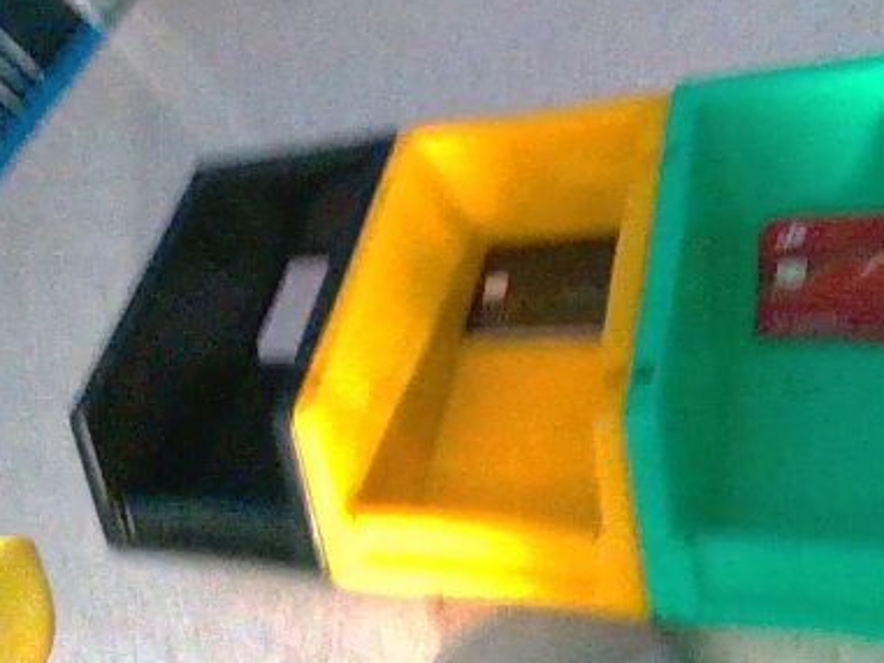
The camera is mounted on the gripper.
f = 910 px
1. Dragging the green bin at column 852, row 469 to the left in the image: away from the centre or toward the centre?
toward the centre
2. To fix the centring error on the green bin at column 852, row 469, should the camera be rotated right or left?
right
